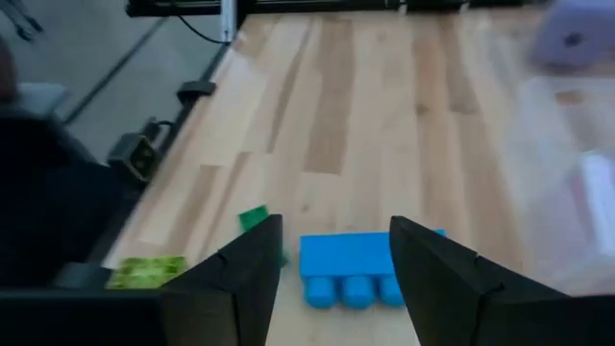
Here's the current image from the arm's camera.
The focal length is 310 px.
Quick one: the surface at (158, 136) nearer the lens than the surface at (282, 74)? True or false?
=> true
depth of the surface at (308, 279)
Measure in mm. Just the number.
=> 266
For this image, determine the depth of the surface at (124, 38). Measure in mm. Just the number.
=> 2561
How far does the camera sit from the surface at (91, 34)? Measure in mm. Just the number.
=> 2669
